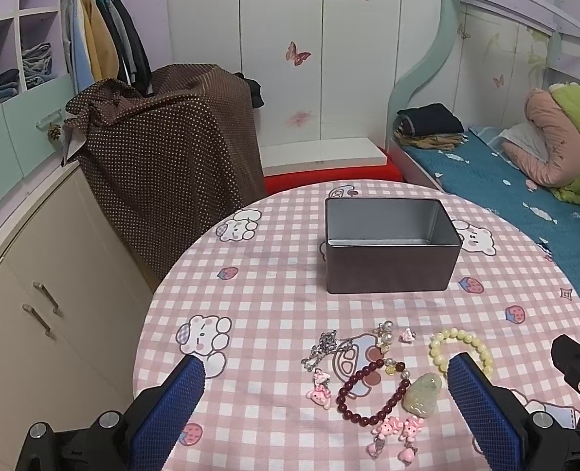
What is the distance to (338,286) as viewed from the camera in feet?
1.057

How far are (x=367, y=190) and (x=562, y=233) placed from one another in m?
0.939

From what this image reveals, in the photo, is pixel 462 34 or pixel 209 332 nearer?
pixel 209 332

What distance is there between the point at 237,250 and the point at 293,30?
53.15 inches

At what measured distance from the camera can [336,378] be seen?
248mm

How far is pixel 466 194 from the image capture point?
1.022m

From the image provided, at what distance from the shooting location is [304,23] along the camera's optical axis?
1234 mm

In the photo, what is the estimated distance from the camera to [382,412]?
0.210 m

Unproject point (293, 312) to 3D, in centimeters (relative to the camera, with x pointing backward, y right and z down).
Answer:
(-31.4, 0.3, 8.2)

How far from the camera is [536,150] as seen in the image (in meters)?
1.089

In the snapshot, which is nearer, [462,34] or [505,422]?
[505,422]

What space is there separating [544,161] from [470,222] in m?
1.180

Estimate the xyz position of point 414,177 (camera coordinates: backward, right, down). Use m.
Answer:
(-1.341, 0.587, -0.292)

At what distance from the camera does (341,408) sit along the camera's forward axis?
0.720 feet

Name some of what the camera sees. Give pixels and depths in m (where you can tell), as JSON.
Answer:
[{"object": "teal cover", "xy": [571, 238], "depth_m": 0.770}, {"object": "pink checked cloth", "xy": [269, 316], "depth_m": 0.314}, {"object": "green jade pendant", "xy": [421, 393], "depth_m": 0.213}, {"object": "brown dotted cloth", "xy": [167, 155], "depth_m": 0.823}, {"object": "open grey tin box", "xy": [390, 243]}, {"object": "pale yellow bead bracelet", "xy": [462, 347]}]

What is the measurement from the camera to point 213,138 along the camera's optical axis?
0.806 metres

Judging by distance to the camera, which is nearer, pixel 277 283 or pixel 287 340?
pixel 287 340

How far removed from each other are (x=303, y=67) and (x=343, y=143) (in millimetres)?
476
